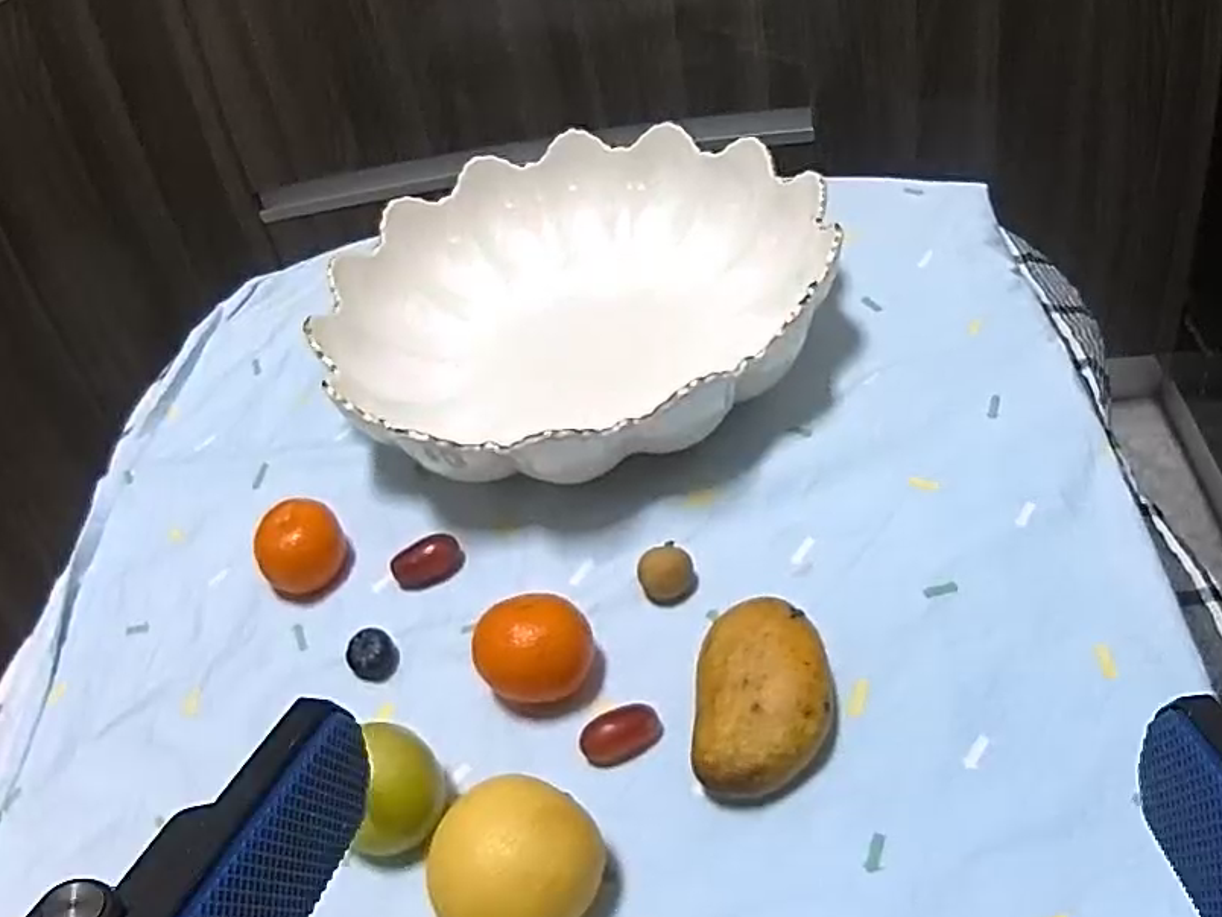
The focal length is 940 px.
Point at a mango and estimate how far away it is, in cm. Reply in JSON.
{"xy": [762, 700], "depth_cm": 31.0}
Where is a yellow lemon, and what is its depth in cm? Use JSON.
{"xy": [514, 863], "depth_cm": 25.5}
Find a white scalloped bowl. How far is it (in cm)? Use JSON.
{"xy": [585, 312], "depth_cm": 54.0}
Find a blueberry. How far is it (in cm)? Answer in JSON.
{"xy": [373, 654], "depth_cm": 36.0}
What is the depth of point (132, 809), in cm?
31.1
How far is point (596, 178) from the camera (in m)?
0.572
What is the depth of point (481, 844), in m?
0.257
